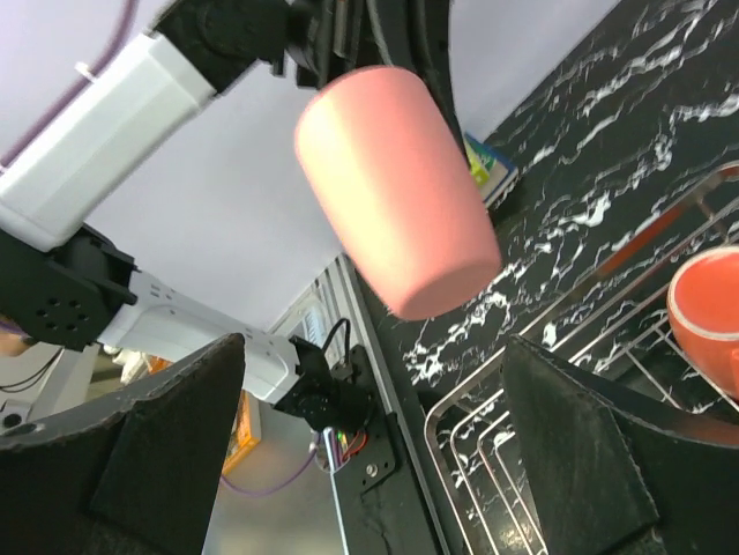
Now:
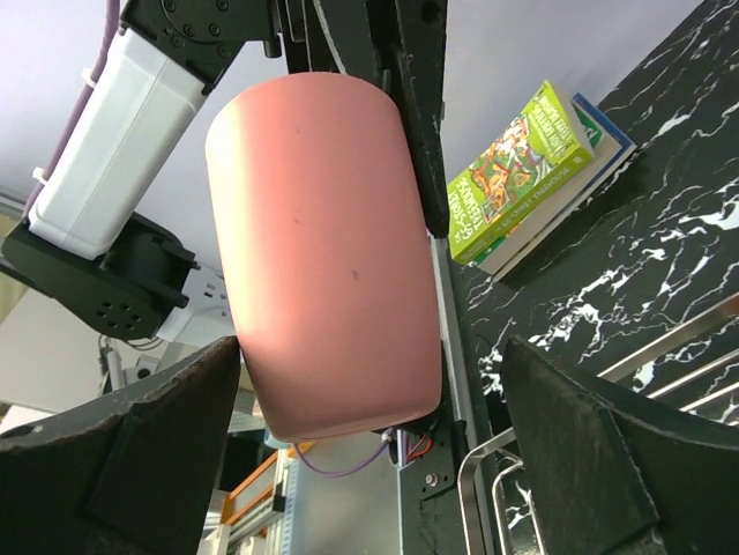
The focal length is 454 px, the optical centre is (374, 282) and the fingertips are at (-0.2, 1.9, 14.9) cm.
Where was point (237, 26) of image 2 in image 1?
[257, 45]
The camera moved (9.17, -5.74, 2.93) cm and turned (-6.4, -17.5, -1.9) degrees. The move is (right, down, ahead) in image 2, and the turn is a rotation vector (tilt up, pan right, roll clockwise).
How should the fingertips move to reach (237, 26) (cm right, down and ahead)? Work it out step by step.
Match in image 1: (257, 45)
Lens distortion: small
Without the rotation = (257, 45) rotated by (6.4, 17.5, 1.9) degrees = (404, -17)
Parallax in x = 404 − 237 = 167 px
Pixels from centre = 404 − 374 = 30 px
Depth = (focal length × move right − pixels from centre × move ahead) ÷ parallax = (454 × 9.17 − 30 × 2.93) ÷ 167 = (4163.18 − 87.9) ÷ 167 = 4075.28 ÷ 167 = 24.4 cm
Right of the camera = (x − centre x) × depth ÷ focal length = (237 − 374) × 24.4 ÷ 454 = -7.4 cm
Down from the camera = (y − centre y) × depth ÷ focal length = (26 − 282) × 24.4 ÷ 454 = -13.8 cm
From the fingertips = (right, down, depth) − fingertips = (-7.4, -13.8, 24.4) − (-0.2, 1.9, 14.9) = (-7.2, -15.7, 9.5) cm
Between the fingers? no
